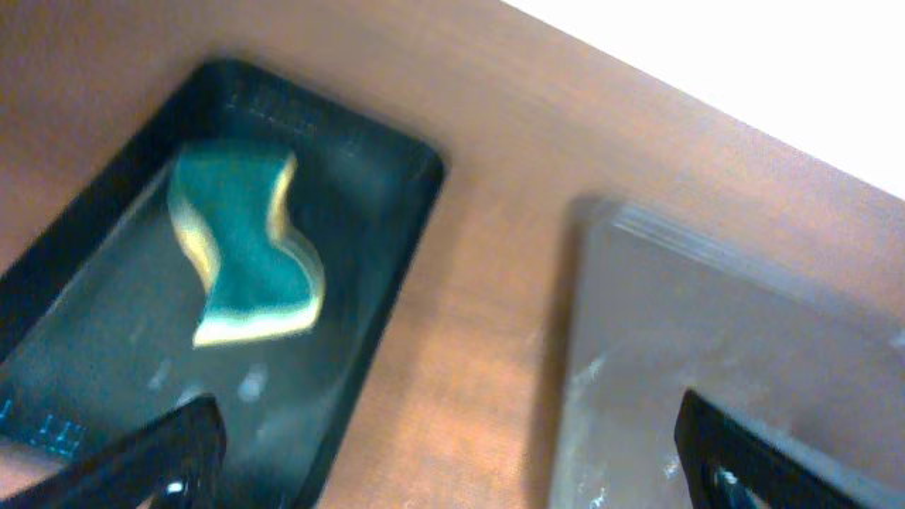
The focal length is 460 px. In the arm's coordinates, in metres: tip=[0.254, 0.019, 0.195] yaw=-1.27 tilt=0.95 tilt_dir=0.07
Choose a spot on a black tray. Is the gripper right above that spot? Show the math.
Black tray: at (382, 283)
Spot straight below the gripper: (348, 459)
Error right in the image ≈ 0.012 m
Error up in the image ≈ 0.114 m
Image right, in the arm's axes = (cos(yaw), sin(yaw)) = (cos(-1.27), sin(-1.27)) = (0.296, -0.955)
Image up, in the arm's axes = (-sin(yaw), cos(yaw)) = (0.955, 0.296)
Move = error right × image right + error up × image up = 0.012 × (0.296, -0.955) + 0.114 × (0.955, 0.296) = (0.112, 0.022) m
Target = tip + move = (0.254, 0.019) + (0.112, 0.022) = (0.366, 0.041) m
Distance to move = √(0.112² + 0.022²) = 0.114 m
Lined up (within 0.02 m)? 0.114 ≥ 0.02, so no
